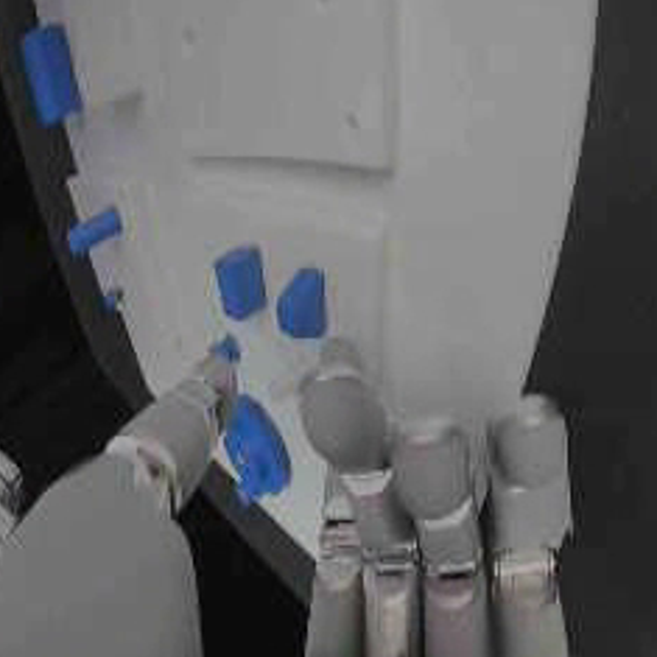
Relative to the camera, is the point at [199, 286] farther off than the point at [48, 392]?
[A] Yes [B] No
Answer: B
Straight-line distance, the point at [1, 269] to the point at [501, 199]?
[A] 601.1 cm [B] 216.3 cm [C] 360.6 cm [D] 129.8 cm
Answer: D
Find the distance between the point at [194, 261] and the camera.
[A] 10.7 cm [B] 21.4 cm
Answer: B
